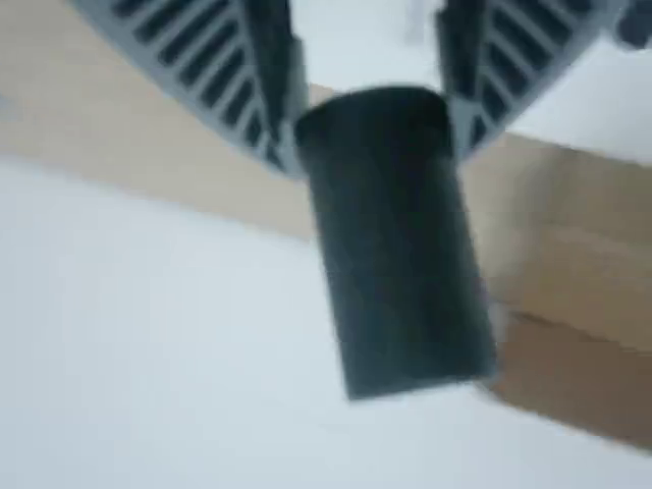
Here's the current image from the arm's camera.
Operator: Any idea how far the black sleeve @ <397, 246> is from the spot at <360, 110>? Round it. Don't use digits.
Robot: Three centimetres
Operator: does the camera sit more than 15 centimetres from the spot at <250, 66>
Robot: No
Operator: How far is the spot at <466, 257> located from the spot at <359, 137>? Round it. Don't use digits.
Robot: Three centimetres
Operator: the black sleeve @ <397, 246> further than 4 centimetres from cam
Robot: Yes
